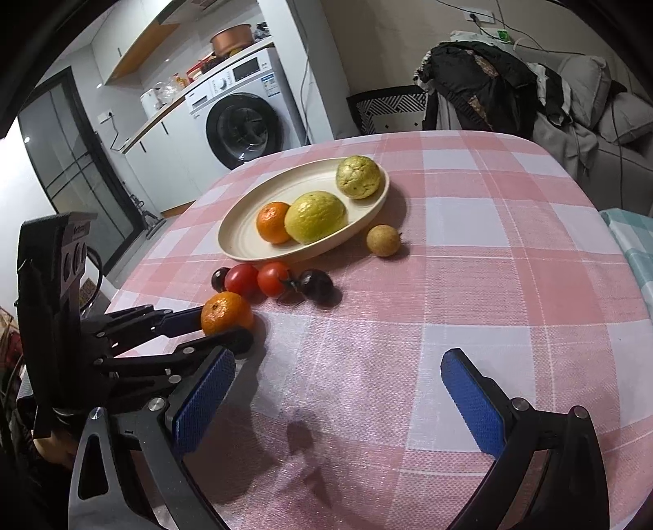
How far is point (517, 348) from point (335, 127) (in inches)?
49.03

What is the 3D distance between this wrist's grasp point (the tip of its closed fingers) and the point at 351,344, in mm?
27

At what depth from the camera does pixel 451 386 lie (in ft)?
0.321

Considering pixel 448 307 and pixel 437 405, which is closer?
pixel 437 405

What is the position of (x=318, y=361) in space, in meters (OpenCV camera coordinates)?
(-0.012, 0.050, 0.153)

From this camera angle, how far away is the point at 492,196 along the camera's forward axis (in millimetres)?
215

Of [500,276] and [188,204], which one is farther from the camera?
[188,204]

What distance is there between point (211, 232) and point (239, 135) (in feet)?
3.982

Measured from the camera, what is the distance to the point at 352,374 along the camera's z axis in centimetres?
14.0

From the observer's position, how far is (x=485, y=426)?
0.064 metres

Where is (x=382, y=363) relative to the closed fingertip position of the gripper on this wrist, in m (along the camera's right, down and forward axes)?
(0.025, 0.011, 0.011)

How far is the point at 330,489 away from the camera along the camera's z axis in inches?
3.81

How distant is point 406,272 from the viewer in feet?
0.595

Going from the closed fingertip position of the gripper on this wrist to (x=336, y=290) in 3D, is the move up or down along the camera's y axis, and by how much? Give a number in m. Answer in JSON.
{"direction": "up", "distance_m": 0.031}

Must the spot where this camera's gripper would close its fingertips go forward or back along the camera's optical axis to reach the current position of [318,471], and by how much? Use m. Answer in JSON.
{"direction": "back", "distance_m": 0.024}

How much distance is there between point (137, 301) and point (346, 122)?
1.340m

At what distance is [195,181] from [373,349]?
6.230 feet

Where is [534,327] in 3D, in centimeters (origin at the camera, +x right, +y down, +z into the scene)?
(12.4, 2.9, 12.1)

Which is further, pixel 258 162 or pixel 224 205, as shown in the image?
pixel 258 162

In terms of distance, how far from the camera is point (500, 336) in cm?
12.7

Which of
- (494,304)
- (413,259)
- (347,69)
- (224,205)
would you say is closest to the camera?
(494,304)

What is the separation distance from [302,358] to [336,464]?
0.235 ft

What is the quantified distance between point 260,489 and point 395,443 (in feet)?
0.269

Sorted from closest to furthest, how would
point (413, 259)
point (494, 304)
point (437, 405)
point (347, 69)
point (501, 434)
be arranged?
point (501, 434) < point (437, 405) < point (494, 304) < point (413, 259) < point (347, 69)

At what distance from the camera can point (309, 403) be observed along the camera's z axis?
0.442ft

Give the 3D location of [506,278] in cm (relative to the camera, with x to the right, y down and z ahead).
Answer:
(12.1, -0.3, 15.1)

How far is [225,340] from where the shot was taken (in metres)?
0.149
